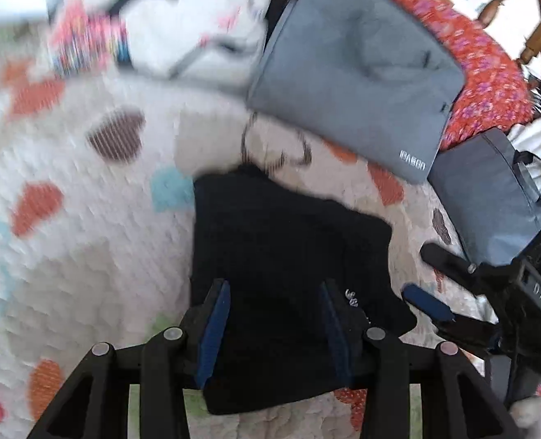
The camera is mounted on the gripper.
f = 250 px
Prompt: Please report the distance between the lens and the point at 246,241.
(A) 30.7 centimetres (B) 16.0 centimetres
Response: (B) 16.0 centimetres

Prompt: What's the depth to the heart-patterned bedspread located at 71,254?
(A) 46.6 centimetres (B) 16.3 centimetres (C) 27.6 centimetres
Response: (B) 16.3 centimetres

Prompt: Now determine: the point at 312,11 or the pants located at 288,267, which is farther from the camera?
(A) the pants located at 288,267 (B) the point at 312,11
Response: (B) the point at 312,11

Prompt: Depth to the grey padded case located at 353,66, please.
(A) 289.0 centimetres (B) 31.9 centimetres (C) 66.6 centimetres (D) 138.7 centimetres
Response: (B) 31.9 centimetres

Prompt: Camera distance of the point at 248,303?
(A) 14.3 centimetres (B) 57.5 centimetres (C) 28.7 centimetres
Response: (A) 14.3 centimetres

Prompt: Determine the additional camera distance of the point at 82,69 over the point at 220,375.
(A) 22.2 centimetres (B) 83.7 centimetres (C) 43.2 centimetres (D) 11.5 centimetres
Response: (D) 11.5 centimetres

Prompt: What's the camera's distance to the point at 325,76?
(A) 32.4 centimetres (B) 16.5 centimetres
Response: (A) 32.4 centimetres

